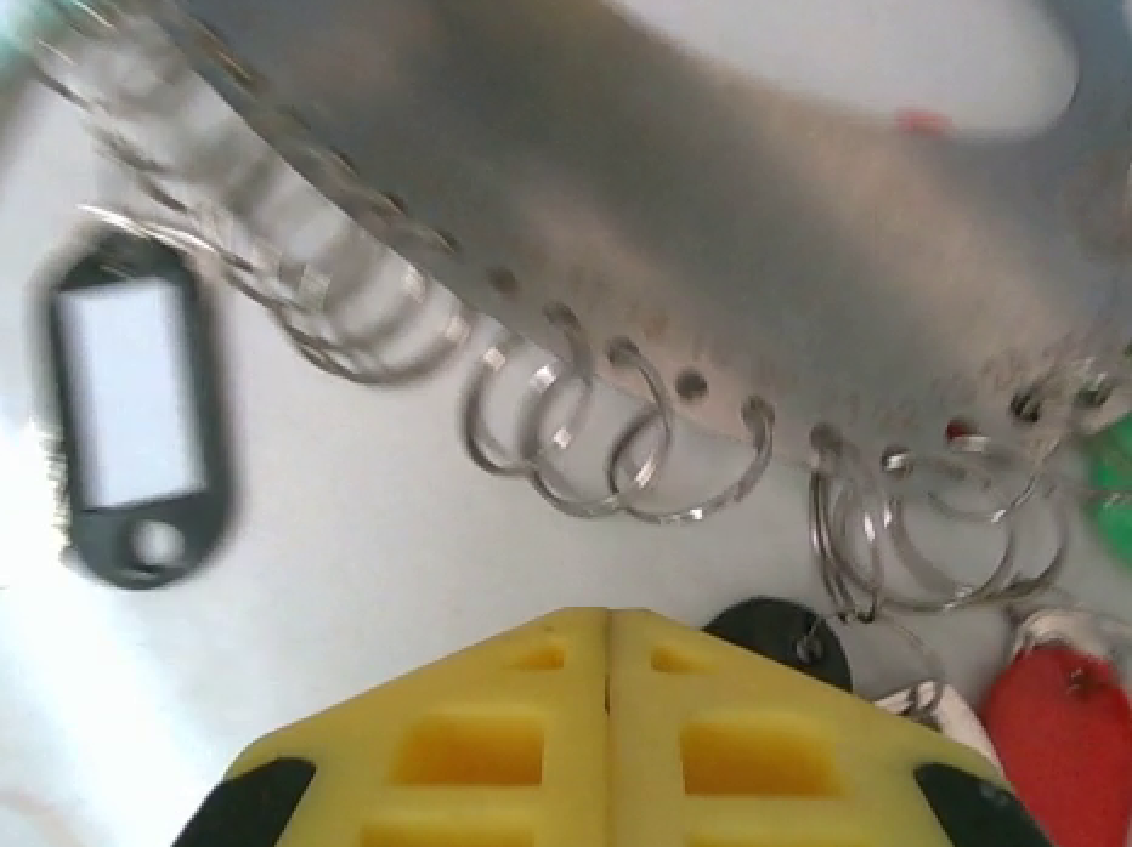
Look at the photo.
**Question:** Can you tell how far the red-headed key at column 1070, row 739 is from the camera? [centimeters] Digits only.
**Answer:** 12.4

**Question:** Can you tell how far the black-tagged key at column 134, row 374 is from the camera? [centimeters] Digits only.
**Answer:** 13.1

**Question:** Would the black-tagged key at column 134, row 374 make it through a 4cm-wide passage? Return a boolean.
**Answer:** True

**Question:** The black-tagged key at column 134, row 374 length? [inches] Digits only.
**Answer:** 2.0

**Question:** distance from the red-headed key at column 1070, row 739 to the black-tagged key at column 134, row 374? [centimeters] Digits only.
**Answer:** 13.5

